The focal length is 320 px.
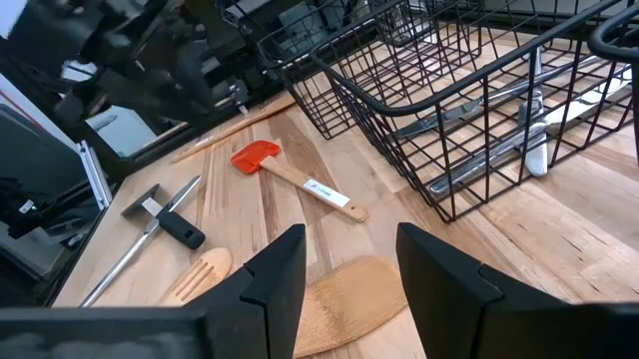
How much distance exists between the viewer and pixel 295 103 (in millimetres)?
619

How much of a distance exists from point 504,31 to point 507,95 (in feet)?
0.628

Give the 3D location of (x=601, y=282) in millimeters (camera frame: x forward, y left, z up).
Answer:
(180, -154, -57)

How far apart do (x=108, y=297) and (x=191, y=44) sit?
0.315 meters

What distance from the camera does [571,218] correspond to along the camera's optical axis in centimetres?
21.6

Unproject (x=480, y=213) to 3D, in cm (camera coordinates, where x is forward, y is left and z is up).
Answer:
(25.0, -11.9, -2.5)

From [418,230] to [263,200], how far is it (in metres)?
0.323

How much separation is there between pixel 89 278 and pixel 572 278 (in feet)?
1.795

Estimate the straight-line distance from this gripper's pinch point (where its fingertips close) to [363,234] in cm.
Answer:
18.1

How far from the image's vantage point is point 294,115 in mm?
577

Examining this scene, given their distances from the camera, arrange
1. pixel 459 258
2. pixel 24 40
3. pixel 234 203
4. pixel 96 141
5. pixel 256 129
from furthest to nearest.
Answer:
pixel 96 141
pixel 256 129
pixel 234 203
pixel 24 40
pixel 459 258

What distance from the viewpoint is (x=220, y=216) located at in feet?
1.367

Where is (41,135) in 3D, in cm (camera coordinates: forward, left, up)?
(245.9, 220.4, 35.5)

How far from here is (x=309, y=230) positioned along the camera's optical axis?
1.057ft

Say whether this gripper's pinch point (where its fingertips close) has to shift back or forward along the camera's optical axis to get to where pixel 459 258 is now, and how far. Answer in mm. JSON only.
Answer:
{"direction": "back", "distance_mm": 32}

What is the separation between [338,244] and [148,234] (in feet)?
0.987

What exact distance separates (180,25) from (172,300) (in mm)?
258

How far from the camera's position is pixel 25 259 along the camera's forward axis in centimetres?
215.8

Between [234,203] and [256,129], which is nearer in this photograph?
[234,203]

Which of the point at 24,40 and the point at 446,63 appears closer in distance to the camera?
the point at 24,40

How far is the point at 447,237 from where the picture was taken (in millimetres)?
247

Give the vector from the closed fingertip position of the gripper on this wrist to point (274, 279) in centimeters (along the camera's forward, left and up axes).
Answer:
(-4.2, 2.2, -0.2)

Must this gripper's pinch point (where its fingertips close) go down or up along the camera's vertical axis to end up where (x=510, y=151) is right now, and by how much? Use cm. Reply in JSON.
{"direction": "up", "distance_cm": 4.5}

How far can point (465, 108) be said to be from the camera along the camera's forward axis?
34.5 centimetres

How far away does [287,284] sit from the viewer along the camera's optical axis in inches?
2.87

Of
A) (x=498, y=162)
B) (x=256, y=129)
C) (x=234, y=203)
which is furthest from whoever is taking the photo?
(x=256, y=129)

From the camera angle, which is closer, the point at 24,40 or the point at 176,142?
the point at 24,40
